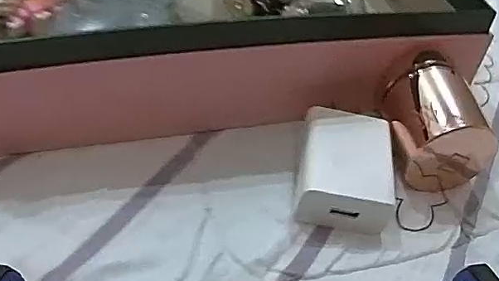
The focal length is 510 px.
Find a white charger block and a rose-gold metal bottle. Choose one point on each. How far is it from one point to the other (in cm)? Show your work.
White charger block: at (346, 178), depth: about 20.2 cm
Rose-gold metal bottle: at (442, 120), depth: about 20.6 cm
Offset across the image: about 4.9 cm
Depth offset = 20.6 - 20.2 = 0.4 cm
Total distance = sqrt(offset across the image^2 + depth offset^2) = sqrt(4.9^2 + 0.4^2) = 4.9 cm
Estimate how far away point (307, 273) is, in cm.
18.9
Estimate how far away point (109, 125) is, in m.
0.217
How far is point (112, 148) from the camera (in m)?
0.223
